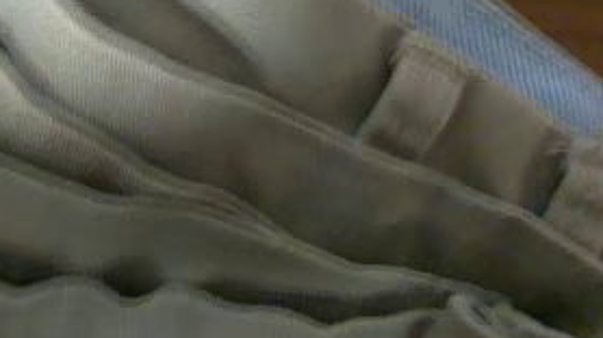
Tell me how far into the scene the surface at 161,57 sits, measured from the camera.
That's 10.3 cm.
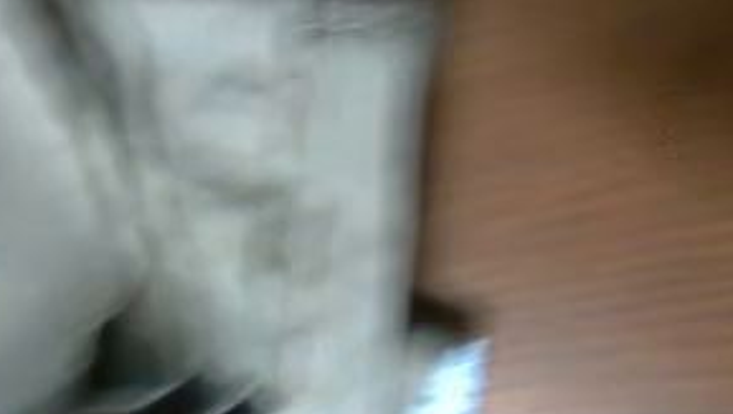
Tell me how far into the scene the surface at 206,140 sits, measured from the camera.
That's 25.0 cm.
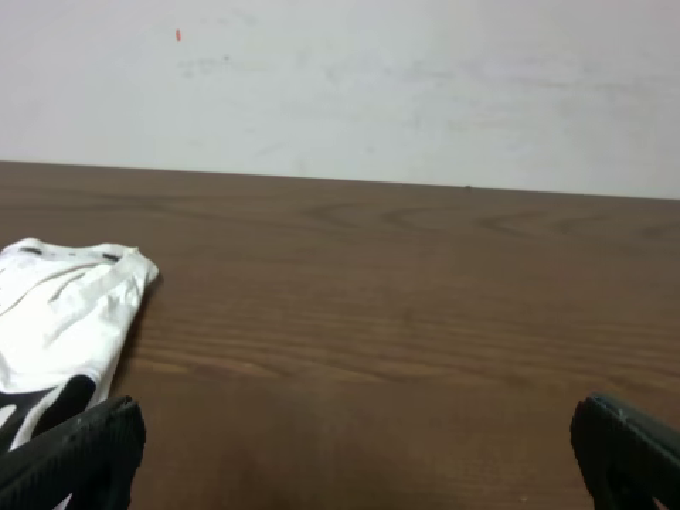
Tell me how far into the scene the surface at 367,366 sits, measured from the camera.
That's 33.3 cm.
